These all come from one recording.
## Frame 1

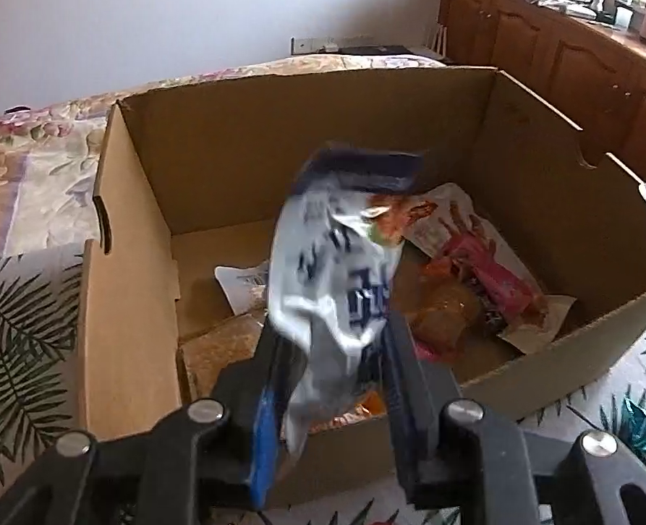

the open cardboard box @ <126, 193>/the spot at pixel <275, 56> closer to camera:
The open cardboard box @ <126, 193>.
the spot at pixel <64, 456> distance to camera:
7cm.
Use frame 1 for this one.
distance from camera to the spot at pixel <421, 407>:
8cm.
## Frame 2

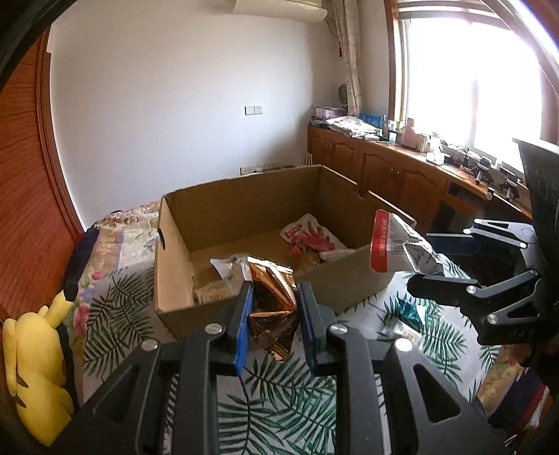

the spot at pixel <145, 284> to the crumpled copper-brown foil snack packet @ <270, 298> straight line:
31cm.
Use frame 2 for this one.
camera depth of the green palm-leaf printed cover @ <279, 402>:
18cm.
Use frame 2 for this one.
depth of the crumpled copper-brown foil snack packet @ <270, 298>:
11cm.
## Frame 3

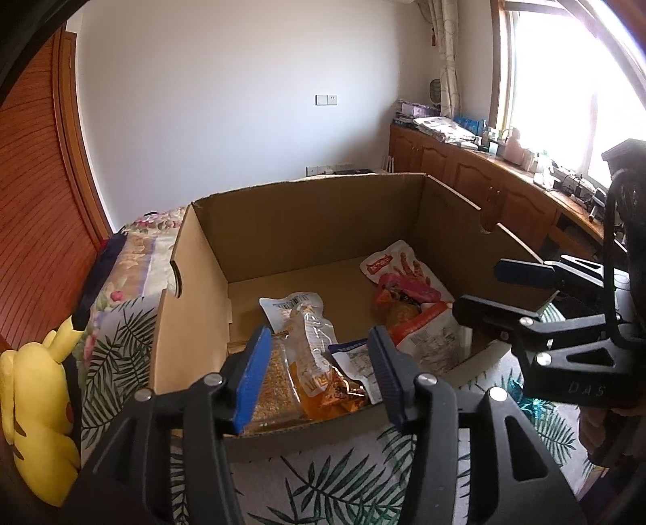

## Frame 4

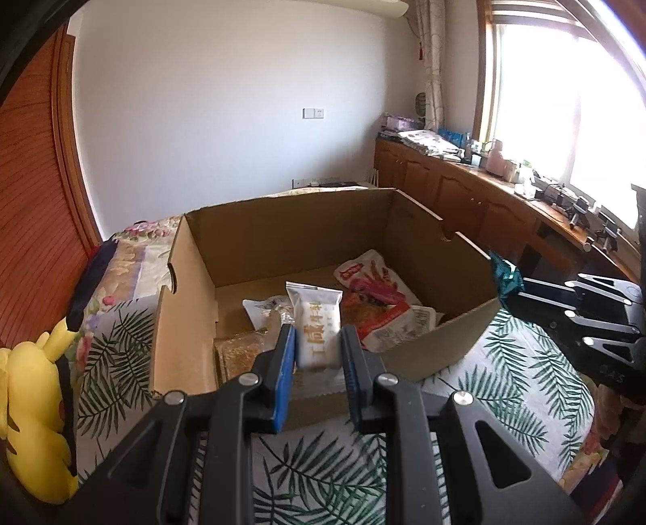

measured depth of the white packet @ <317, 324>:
12cm.
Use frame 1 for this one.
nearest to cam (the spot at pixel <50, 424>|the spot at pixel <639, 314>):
The spot at pixel <639, 314>.
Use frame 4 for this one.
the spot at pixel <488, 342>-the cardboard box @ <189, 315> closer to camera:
The cardboard box @ <189, 315>.
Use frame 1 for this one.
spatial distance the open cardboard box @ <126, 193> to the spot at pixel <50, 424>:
15cm.
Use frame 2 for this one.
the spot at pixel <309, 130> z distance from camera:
208cm.
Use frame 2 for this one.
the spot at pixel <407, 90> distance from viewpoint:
134cm.
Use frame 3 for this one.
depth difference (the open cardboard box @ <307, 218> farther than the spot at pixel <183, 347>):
16cm.
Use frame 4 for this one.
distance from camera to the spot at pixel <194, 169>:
162cm.
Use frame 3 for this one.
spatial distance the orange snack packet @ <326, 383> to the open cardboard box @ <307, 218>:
19cm.
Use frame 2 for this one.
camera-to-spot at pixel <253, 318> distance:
10cm.
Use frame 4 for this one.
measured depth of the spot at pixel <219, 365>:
23cm.
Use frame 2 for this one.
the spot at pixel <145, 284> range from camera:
31cm.
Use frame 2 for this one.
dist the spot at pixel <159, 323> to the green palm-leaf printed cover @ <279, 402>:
19cm.
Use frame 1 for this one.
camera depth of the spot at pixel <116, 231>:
20cm.
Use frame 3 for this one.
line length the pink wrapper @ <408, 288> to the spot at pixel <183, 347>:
24cm.
